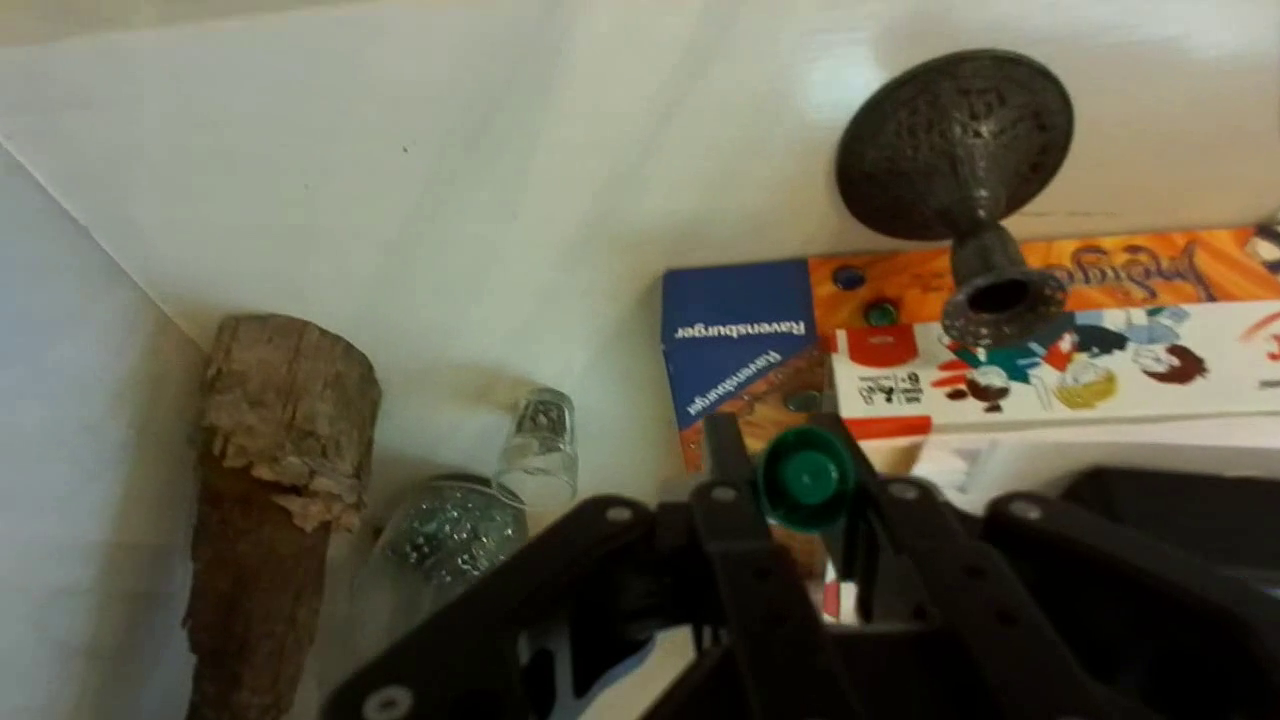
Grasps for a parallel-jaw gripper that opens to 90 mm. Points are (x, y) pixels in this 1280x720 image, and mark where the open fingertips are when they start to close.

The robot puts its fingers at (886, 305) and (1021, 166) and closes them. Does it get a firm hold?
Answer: Yes

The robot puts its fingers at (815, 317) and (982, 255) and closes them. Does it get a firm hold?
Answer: No

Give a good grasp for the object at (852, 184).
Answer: [[896, 274], [1074, 213]]

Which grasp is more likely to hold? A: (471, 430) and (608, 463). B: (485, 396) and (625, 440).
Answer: A

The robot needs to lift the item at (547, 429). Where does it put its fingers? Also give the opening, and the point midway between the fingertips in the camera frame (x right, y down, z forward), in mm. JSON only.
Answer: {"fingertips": [[485, 417], [591, 474]], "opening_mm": 84, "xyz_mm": [-63, 50, 444]}

